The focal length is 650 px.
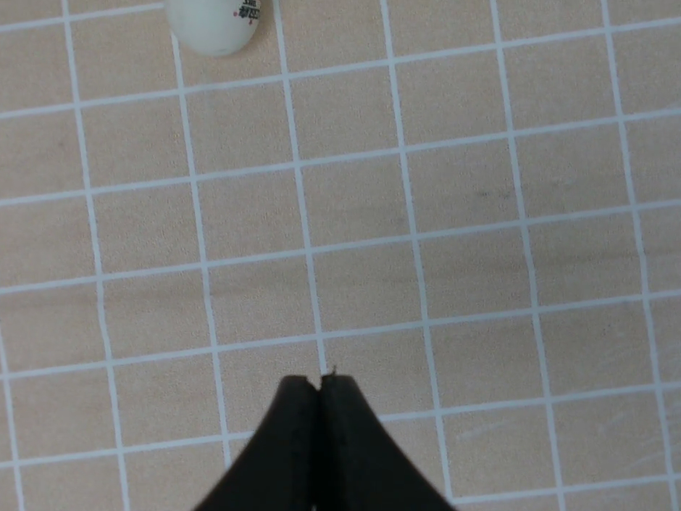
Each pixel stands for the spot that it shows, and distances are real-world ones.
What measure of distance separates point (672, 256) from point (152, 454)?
0.245 metres

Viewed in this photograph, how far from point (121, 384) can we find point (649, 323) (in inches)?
9.24

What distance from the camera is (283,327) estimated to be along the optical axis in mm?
292

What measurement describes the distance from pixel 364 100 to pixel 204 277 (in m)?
0.107

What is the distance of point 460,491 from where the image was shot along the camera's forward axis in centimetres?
29.1

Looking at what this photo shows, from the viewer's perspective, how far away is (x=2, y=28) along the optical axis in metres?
0.294

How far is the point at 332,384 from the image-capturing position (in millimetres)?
111

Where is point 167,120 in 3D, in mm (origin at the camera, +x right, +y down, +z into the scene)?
(-78, -61, 294)

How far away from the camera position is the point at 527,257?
29.5 cm

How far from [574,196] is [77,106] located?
8.90 inches

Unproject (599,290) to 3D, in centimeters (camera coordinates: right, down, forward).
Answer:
(11.3, 1.5, 29.5)

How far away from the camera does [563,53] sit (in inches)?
11.74

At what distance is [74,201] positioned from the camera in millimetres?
292

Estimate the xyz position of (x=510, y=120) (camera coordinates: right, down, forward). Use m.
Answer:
(0.075, -0.060, 0.297)

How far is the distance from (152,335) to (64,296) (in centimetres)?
4.4

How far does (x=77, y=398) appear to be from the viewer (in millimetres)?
288

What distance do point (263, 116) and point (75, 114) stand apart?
8.5 centimetres

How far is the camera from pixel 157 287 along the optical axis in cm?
29.1
